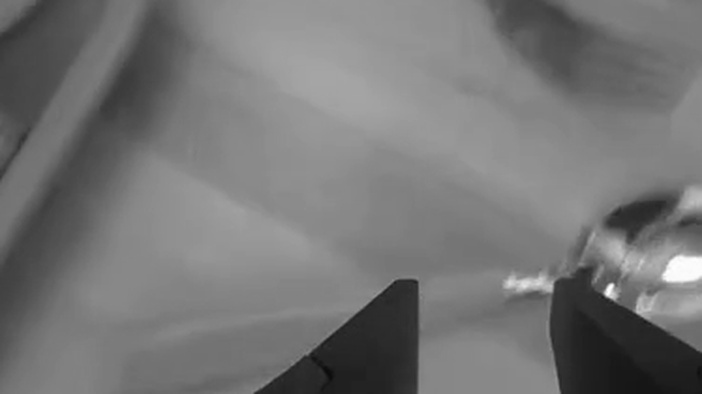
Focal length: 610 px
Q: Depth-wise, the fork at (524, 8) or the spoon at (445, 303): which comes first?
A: In this photo, of the fork at (524, 8) and the spoon at (445, 303), the one closer to the camera is the spoon.
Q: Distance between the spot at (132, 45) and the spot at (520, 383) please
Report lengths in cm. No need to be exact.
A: A string stretched from the spot at (132, 45) to the spot at (520, 383) would measure 15 cm.
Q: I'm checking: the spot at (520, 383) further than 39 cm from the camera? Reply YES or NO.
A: NO
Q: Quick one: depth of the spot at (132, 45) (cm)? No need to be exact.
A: The distance between the lens and the spot at (132, 45) is 19 cm.
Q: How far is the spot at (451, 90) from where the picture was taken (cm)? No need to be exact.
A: In camera coordinates, the spot at (451, 90) has a depth of 19 cm.
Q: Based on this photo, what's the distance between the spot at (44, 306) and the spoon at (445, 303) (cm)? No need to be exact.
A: Straight-line distance, the spot at (44, 306) to the spoon at (445, 303): 11 cm.
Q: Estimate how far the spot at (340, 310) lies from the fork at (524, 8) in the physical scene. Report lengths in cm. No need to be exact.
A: The segment joining the fork at (524, 8) and the spot at (340, 310) has a length of 12 cm.
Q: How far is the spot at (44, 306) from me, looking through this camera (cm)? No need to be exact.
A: The distance between the camera and the spot at (44, 306) comes out to 18 cm.
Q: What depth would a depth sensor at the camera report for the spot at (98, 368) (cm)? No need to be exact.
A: The distance from the camera to the spot at (98, 368) is 16 cm.
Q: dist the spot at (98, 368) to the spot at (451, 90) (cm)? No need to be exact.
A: The distance separating the spot at (98, 368) and the spot at (451, 90) is roughly 13 cm.
